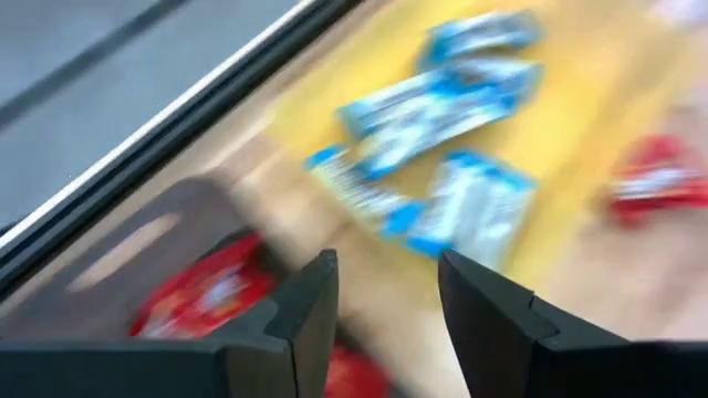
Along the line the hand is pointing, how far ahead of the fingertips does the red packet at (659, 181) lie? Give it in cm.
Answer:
15.7 cm
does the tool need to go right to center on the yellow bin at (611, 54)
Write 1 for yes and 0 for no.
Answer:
1
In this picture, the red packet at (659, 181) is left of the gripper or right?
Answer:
right
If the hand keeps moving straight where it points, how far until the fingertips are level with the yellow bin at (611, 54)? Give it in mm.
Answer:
247 mm
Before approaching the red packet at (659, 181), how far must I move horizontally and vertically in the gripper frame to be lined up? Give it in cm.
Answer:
right by 21.4 cm; down by 2.0 cm
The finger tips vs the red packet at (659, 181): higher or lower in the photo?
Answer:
lower
